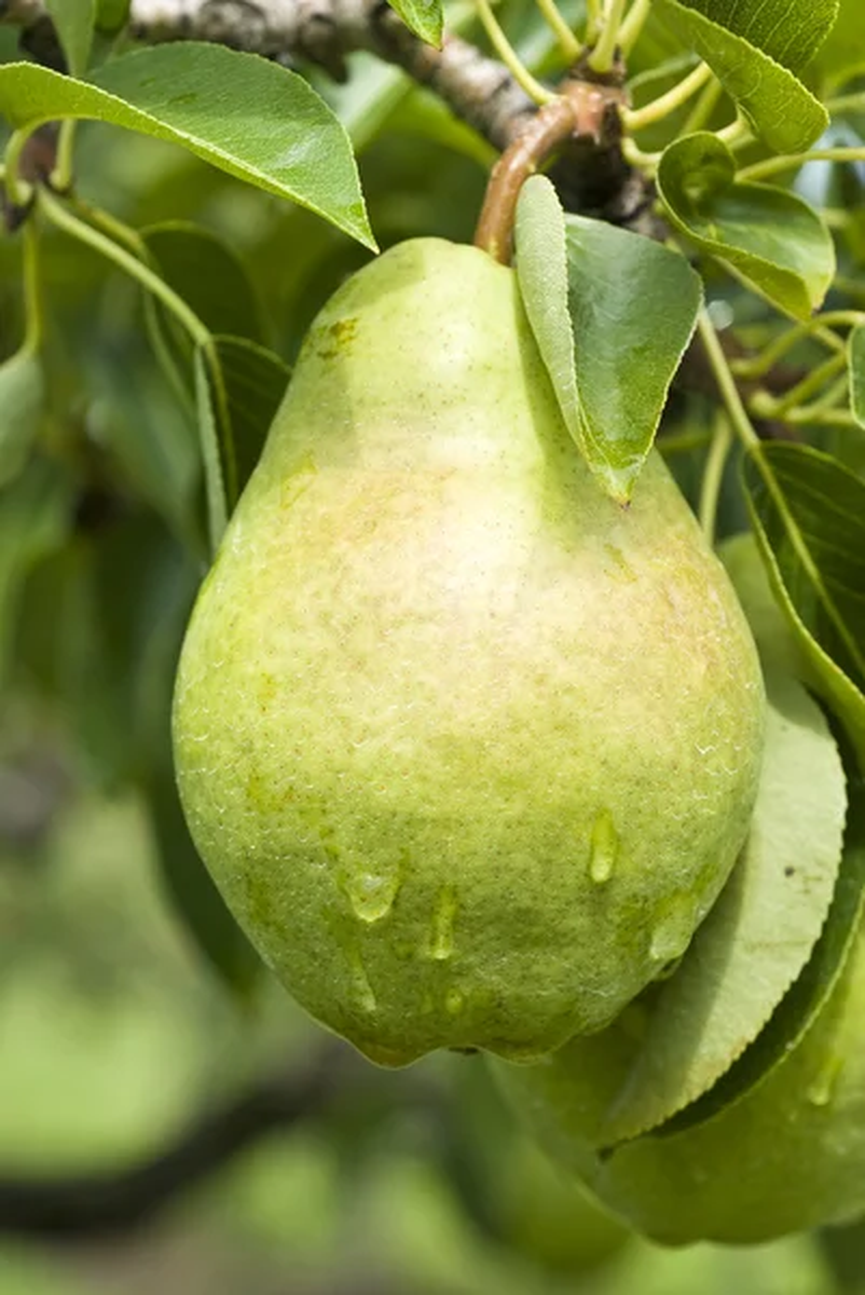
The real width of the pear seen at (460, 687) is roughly seven centimetres.
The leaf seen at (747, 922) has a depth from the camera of thirty-seven centimetres.
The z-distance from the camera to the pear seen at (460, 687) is thirty-three centimetres.
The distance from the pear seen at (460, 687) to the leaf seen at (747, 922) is seven centimetres.
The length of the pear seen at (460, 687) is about ten centimetres.
